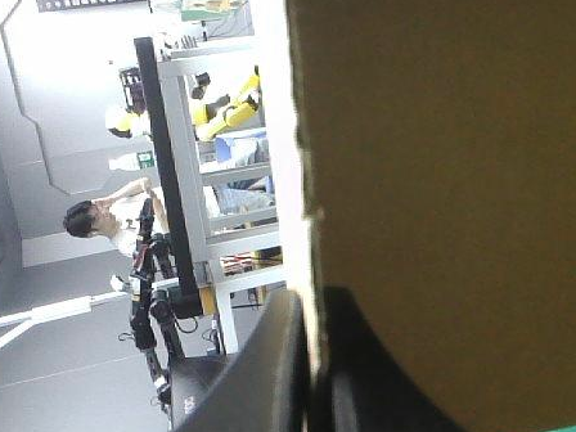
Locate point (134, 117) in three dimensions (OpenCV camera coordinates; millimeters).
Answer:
(-714, -460, 2958)

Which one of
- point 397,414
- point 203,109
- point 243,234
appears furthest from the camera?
point 203,109

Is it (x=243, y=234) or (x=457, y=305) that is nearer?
(x=457, y=305)

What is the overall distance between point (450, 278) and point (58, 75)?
502.2 cm

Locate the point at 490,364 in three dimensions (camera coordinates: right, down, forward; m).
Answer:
(0.053, 0.039, 0.169)

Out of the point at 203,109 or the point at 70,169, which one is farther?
the point at 70,169

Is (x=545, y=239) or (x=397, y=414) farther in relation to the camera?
(x=545, y=239)

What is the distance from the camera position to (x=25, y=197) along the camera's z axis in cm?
515.8

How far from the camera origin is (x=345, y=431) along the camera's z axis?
7.5 cm

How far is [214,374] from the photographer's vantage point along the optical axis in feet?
6.199

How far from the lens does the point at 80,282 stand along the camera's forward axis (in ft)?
16.538

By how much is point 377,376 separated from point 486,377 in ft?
0.312

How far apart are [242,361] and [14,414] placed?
13.548ft

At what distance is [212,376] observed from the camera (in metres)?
1.884

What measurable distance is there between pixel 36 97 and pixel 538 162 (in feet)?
16.761

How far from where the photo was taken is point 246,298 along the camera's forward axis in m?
2.242

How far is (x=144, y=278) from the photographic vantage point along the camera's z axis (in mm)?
2036

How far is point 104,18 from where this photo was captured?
4611mm

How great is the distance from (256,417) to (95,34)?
4975 millimetres

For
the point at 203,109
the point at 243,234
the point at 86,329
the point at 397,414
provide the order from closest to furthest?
1. the point at 397,414
2. the point at 243,234
3. the point at 203,109
4. the point at 86,329

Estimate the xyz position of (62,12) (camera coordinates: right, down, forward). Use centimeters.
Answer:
(-163.0, -147.8, 457.8)

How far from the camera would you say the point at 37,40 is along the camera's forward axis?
4.641 metres
